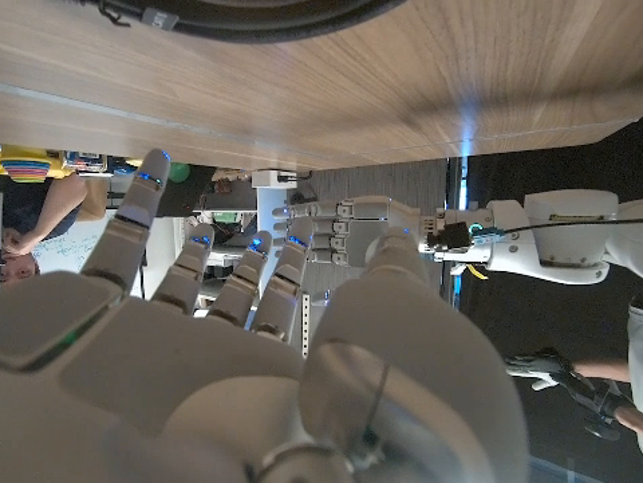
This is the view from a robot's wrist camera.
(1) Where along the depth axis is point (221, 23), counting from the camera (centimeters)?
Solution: 11.9
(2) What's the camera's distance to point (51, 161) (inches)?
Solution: 21.7
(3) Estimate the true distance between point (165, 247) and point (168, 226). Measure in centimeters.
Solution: 13.1
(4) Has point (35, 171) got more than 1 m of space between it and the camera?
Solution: no
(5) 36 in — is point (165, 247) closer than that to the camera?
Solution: no
